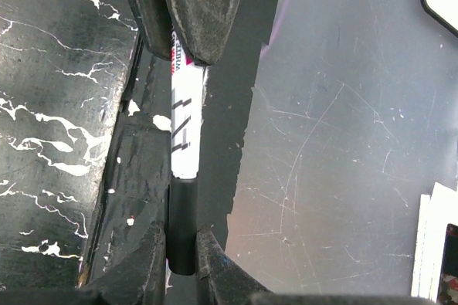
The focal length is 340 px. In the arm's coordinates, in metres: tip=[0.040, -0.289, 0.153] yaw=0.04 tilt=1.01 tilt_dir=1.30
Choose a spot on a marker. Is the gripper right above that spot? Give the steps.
Marker: at (188, 73)
Spot straight below the gripper: (108, 219)
Gap right in the picture ≈ -0.019 m (measured parallel to the ground, though from here the point appears right of the landing spot)
Gap up in the picture ≈ 0.051 m
Picture right, in the arm's axes = (cos(yaw), sin(yaw)) = (cos(0.04), sin(0.04)) = (0.999, 0.040)
Picture up, in the arm's axes = (-sin(yaw), cos(yaw)) = (-0.040, 0.999)
Move = gap right × picture right + gap up × picture up = -0.019 × (0.999, 0.040) + 0.051 × (-0.040, 0.999) = (-0.021, 0.050) m
Target = tip + move = (0.040, -0.289) + (-0.021, 0.050) = (0.019, -0.239) m
Distance to move = √((-0.021)² + 0.050²) = 0.054 m
Lined up (within 0.02 m)? 0.054 ≥ 0.02, so no
